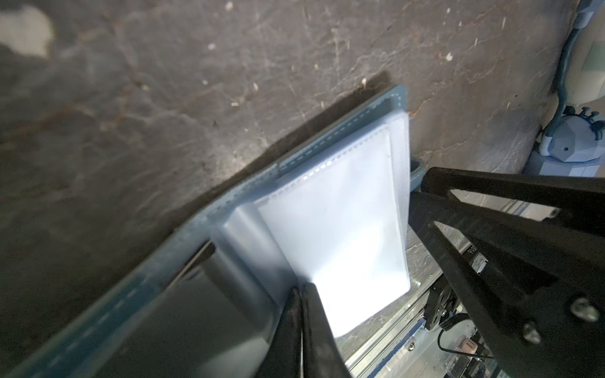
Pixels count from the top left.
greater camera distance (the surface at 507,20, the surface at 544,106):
the surface at 544,106
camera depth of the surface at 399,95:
9 centimeters
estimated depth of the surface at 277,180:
7 centimeters
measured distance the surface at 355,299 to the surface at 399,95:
10 centimeters
